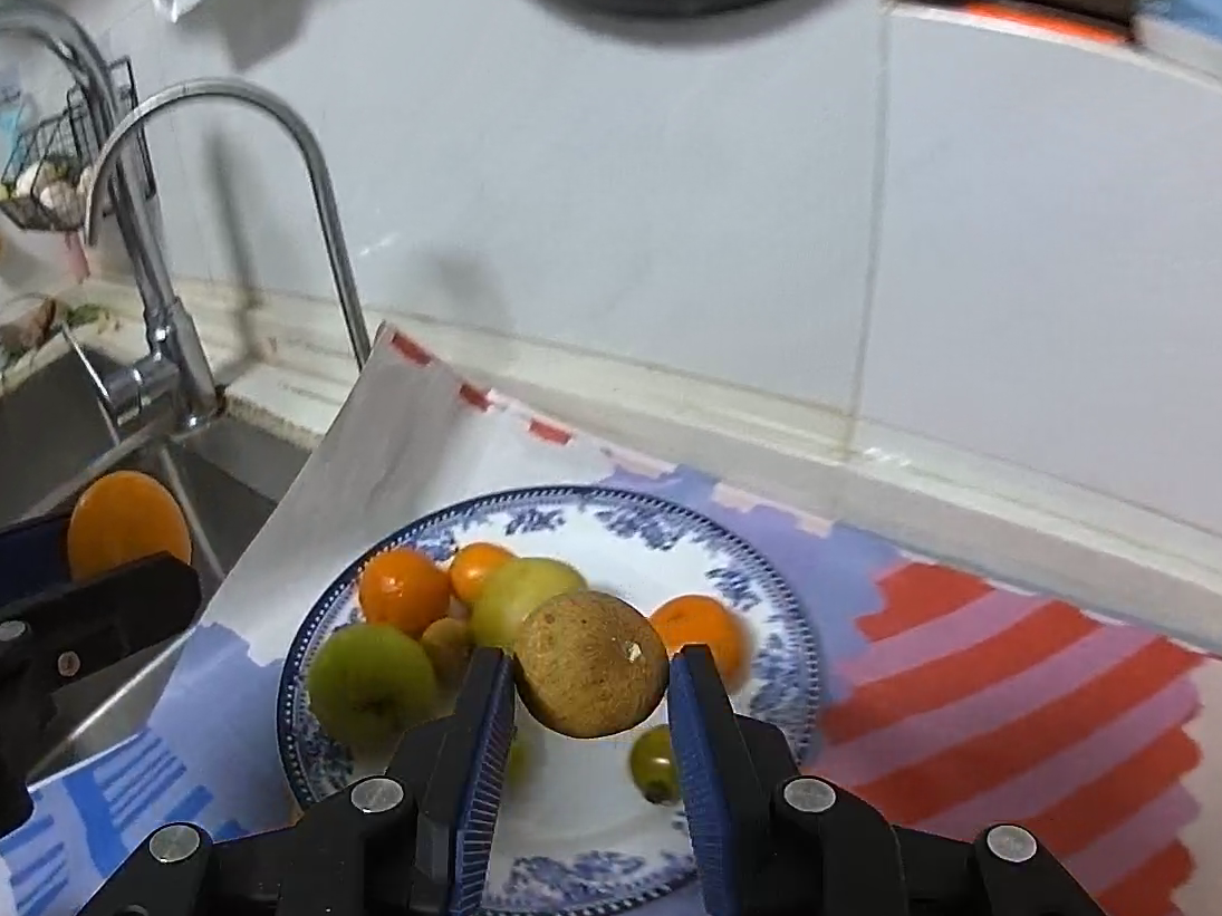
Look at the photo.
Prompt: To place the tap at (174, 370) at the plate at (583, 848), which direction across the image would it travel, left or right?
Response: right

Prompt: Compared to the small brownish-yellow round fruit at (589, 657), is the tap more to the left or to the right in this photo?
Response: left

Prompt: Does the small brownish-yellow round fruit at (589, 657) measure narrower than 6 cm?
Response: yes

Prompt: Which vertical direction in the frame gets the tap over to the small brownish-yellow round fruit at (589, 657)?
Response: down

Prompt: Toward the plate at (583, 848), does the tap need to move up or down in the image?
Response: down

